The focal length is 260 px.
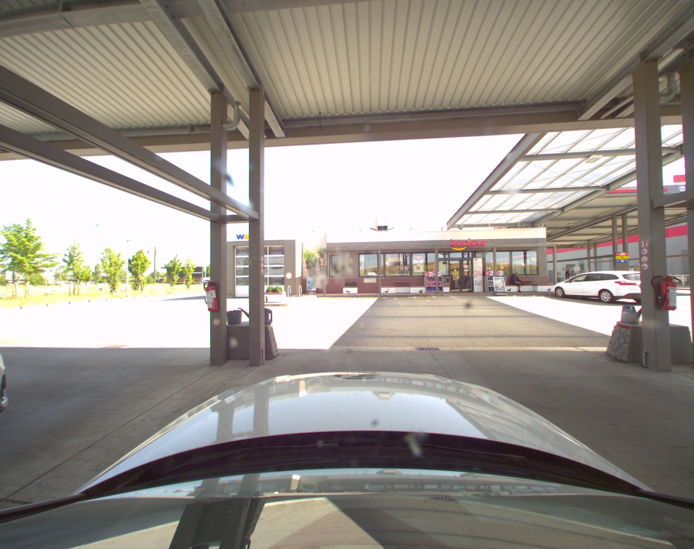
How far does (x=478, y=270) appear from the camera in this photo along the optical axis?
18134 millimetres

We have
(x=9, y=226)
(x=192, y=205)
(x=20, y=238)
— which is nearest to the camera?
(x=192, y=205)

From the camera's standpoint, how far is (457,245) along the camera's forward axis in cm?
1668

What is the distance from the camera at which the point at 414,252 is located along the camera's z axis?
1844 cm

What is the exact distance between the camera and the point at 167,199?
3.32 meters

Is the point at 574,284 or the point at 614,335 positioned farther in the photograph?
the point at 574,284

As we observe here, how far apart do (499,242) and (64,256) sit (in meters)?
38.9

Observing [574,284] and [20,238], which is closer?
[574,284]

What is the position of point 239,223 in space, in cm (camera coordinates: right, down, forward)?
(-199, -87, 458)

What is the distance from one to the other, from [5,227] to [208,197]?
116 feet

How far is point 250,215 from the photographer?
4.12m

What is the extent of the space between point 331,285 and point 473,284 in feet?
32.8

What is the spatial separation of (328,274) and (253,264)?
1432cm

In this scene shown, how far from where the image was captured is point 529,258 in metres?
23.8

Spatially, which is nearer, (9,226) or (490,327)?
(490,327)

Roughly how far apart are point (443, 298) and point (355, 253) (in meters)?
6.89

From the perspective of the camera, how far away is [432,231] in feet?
60.5

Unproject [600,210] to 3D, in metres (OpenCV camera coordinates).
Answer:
(18.94, -4.73, 19.81)

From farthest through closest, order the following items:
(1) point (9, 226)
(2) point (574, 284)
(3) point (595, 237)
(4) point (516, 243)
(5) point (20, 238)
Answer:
(3) point (595, 237) → (1) point (9, 226) → (5) point (20, 238) → (4) point (516, 243) → (2) point (574, 284)

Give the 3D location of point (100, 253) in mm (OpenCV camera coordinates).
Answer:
(-24047, -1855, 24788)

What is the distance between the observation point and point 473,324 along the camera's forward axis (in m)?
7.61

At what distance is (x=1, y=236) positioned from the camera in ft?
64.9

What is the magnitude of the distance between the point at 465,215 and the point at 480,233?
5.28ft
